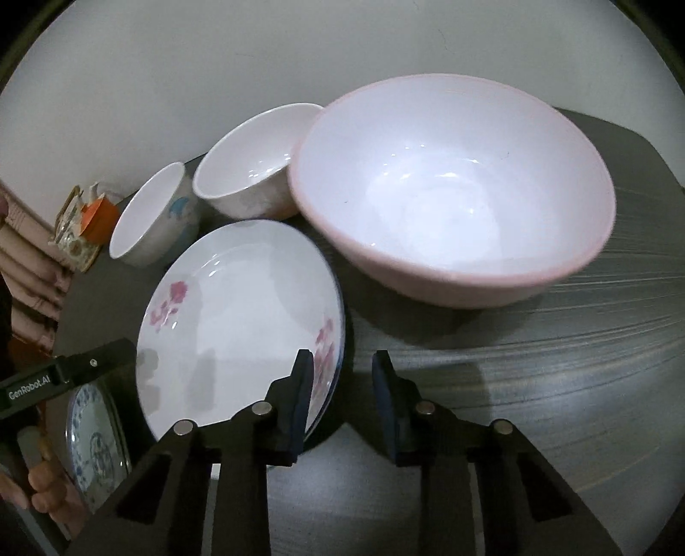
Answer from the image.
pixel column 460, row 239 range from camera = 5.7 inches
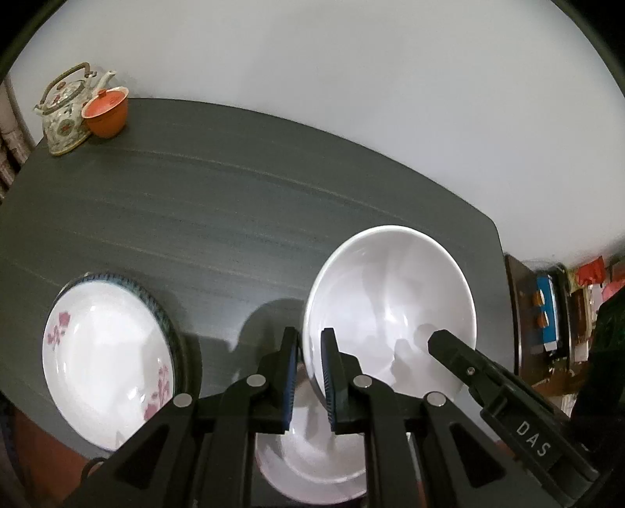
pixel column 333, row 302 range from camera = 6.1 inches
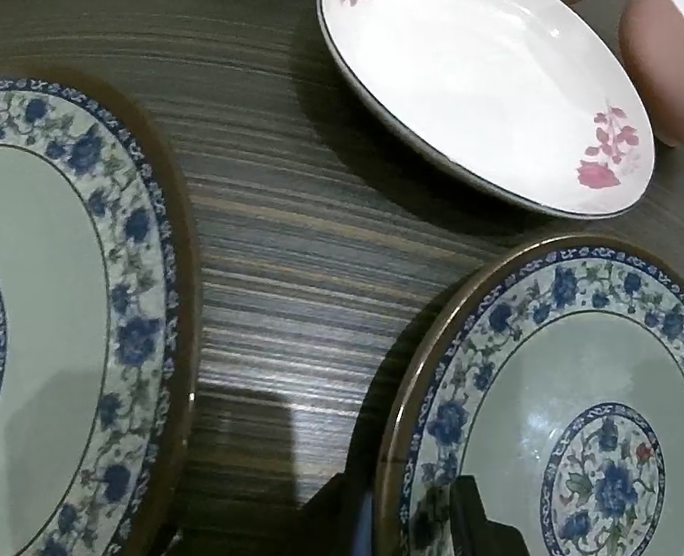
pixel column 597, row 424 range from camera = 5.7 inches
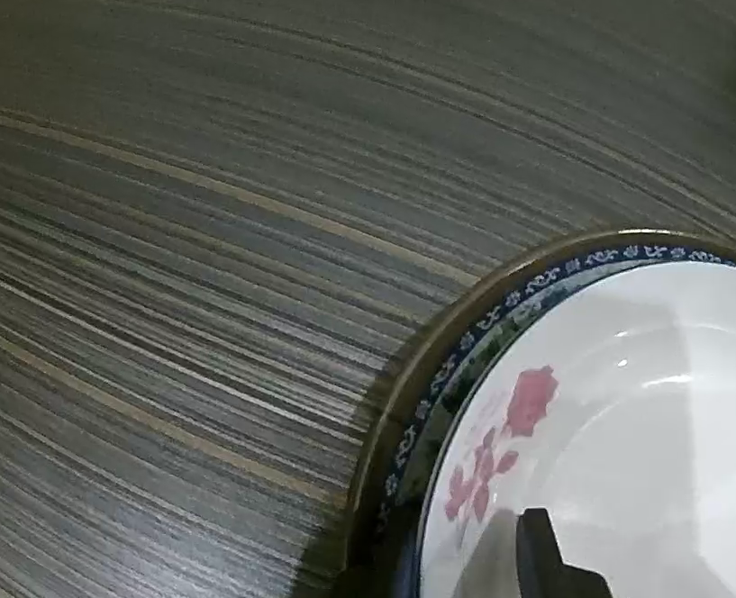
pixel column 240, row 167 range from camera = 7.4 inches
